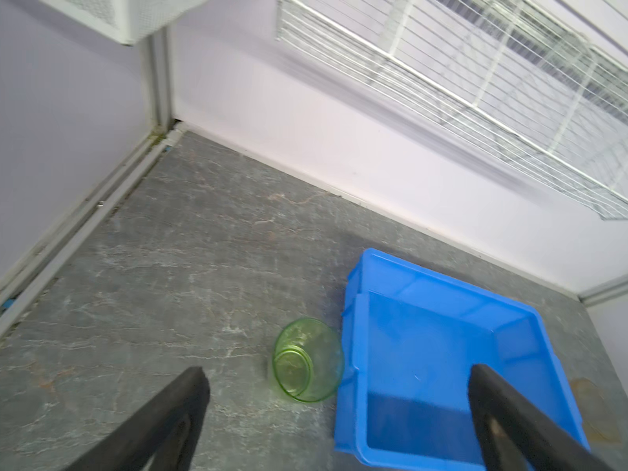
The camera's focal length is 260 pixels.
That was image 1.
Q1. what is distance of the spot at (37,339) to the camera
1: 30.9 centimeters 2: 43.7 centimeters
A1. 1

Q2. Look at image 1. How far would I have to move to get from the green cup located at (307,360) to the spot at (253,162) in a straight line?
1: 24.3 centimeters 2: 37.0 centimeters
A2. 2

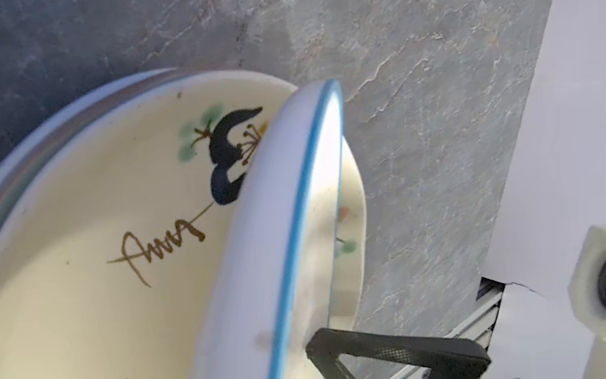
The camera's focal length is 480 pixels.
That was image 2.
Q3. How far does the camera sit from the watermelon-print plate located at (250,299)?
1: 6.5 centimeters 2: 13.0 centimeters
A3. 1

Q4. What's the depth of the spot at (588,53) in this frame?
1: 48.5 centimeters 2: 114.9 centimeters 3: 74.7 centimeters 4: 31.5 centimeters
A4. 1

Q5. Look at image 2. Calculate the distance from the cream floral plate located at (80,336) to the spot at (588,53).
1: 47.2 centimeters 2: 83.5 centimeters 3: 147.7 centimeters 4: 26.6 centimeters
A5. 1

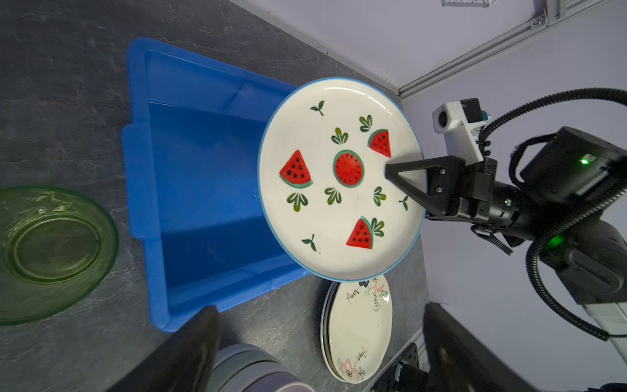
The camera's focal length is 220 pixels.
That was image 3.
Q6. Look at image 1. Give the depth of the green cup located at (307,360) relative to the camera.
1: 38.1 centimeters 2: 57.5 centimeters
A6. 1

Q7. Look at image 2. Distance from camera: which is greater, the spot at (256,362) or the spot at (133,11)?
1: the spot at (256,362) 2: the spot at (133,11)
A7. 2

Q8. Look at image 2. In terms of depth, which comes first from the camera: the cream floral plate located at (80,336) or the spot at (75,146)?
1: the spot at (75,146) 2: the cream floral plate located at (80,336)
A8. 1

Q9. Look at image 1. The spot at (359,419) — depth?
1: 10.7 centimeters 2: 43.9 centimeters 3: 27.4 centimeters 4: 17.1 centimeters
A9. 3

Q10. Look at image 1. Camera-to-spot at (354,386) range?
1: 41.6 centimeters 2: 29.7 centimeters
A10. 2

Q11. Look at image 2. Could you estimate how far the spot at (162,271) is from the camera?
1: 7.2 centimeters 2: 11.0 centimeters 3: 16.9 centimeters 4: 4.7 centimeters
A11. 3

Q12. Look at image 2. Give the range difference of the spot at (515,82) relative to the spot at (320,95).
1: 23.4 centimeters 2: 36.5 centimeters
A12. 2

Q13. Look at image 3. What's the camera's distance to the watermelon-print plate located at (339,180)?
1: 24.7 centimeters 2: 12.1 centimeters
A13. 1

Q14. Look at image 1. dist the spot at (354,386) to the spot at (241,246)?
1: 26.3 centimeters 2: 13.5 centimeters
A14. 1

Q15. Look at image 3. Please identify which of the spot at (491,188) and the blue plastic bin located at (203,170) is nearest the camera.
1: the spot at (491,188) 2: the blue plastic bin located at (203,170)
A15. 1

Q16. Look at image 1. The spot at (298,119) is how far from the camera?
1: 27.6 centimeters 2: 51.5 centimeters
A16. 2

